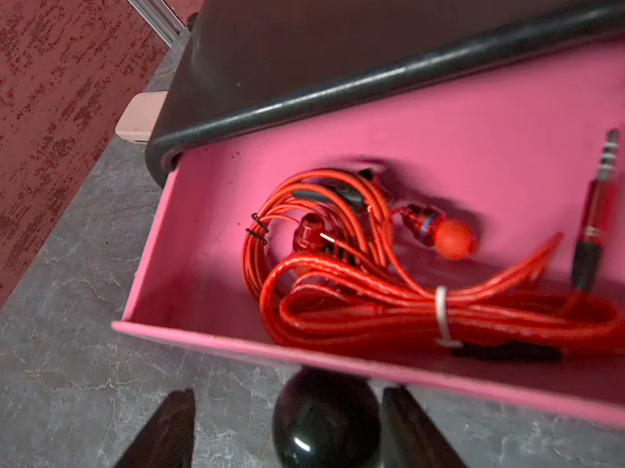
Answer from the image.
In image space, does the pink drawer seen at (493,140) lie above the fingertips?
yes

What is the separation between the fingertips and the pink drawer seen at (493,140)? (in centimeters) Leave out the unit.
9.2

